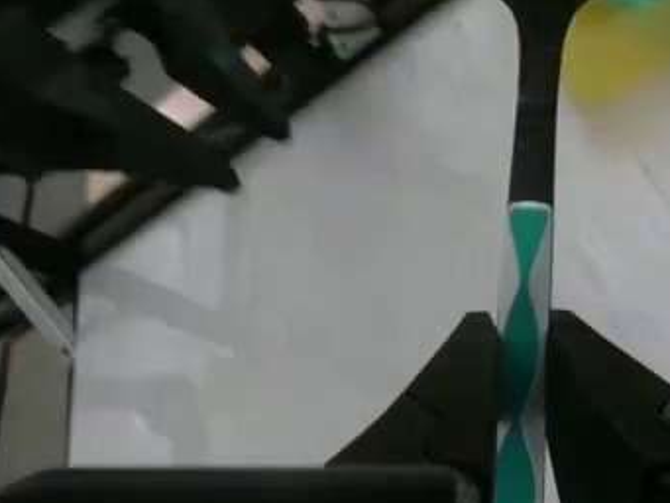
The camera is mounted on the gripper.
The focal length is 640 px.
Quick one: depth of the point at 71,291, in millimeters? 776mm.
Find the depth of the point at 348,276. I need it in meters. 0.518m.
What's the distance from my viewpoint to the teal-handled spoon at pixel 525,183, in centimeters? 8.6cm.
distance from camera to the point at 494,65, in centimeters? 50.9cm.
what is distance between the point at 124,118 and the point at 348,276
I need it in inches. 13.0in.
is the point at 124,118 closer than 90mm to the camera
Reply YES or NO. NO.
